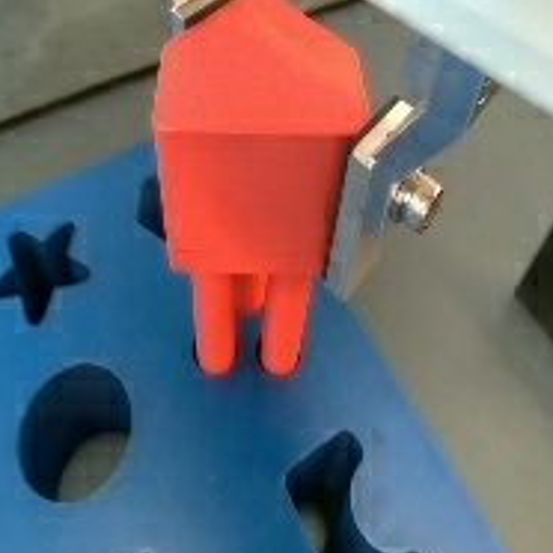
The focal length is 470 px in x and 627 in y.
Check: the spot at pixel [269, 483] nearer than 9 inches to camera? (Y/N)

Y

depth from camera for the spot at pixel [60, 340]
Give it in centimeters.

Around 19.1 centimeters

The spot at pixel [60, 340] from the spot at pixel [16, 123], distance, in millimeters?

Around 199 millimeters

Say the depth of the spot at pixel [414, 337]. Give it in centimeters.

Around 26.6 centimeters

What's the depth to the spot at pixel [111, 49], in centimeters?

Around 34.8 centimeters

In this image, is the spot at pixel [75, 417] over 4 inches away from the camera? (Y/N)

Y

